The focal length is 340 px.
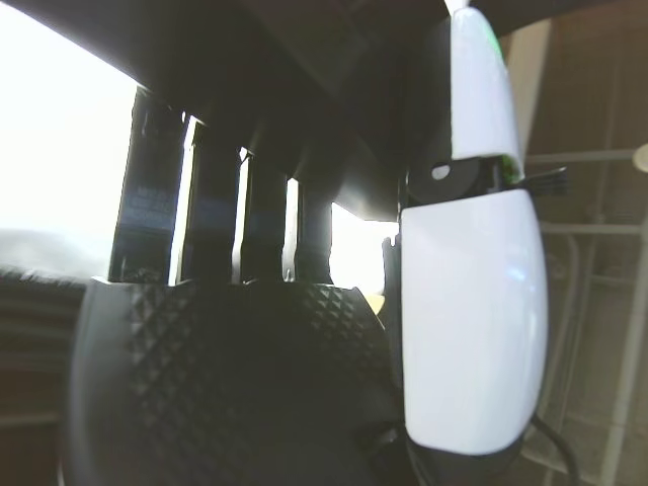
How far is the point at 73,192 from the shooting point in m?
0.292

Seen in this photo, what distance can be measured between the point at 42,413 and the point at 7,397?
4.5 cm

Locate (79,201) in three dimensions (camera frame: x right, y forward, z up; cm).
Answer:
(-23.0, 29.8, 5.9)

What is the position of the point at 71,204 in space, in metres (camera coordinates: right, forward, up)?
(-0.235, 0.294, 0.056)

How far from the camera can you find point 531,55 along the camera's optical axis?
2129mm

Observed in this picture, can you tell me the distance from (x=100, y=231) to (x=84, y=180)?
5.1cm

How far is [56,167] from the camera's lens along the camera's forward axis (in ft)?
0.905

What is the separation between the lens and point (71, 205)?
0.966 ft

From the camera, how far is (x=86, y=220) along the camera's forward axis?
310mm

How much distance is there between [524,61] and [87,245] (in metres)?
2.671

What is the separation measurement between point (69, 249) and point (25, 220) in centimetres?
4.6

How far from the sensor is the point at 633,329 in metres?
1.523

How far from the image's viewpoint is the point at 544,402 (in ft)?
5.808

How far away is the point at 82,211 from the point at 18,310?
123 millimetres

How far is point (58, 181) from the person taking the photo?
11.02 inches

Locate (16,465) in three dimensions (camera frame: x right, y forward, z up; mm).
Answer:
(-396, 398, -247)

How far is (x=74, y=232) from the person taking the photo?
0.308 meters
